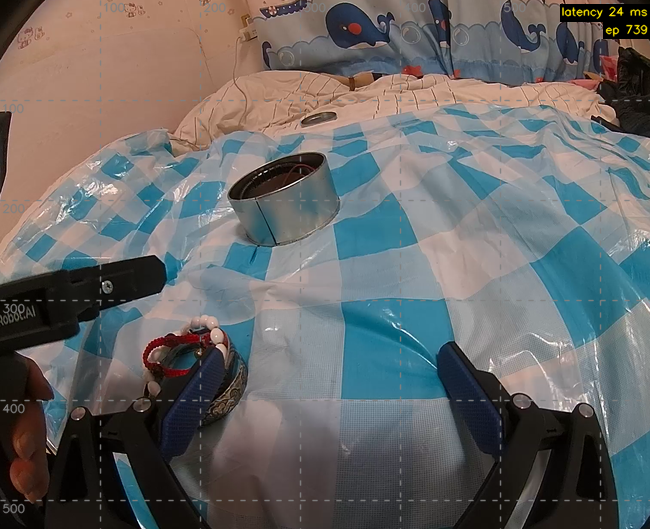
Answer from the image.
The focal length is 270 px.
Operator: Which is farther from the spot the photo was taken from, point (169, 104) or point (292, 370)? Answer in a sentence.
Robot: Point (169, 104) is the more distant one.
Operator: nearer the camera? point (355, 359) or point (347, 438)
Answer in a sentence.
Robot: Point (347, 438) is closest.
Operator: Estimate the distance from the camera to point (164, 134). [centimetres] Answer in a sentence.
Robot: The camera is 49.7 cm from point (164, 134).
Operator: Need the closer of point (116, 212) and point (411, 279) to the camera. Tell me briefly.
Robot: Point (411, 279), it seems.
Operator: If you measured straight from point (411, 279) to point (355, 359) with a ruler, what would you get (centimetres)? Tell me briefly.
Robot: Around 5.9 cm.
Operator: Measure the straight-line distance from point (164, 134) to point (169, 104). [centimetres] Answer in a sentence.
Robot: The distance is about 55.4 cm.
